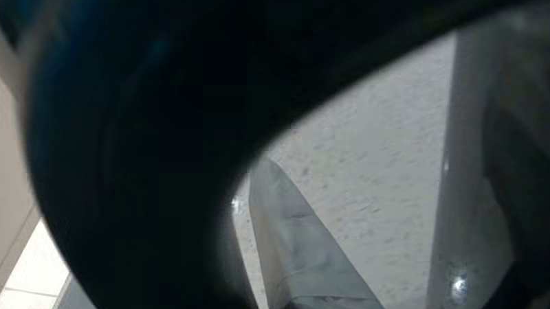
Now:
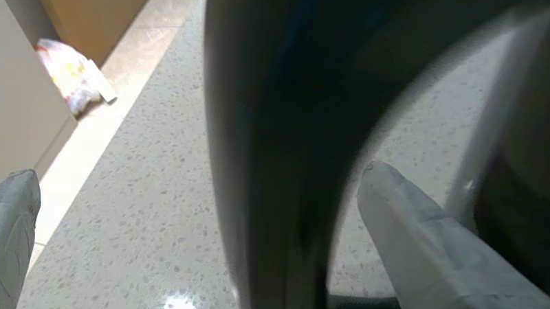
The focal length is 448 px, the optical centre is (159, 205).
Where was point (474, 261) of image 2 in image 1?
on the gripper
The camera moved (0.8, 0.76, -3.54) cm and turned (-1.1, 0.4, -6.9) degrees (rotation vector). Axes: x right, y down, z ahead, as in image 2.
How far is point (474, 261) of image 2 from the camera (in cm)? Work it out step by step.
Match in image 1: it moves with the camera, so can't triangulate
Estimated depth ≈ 9.3 cm
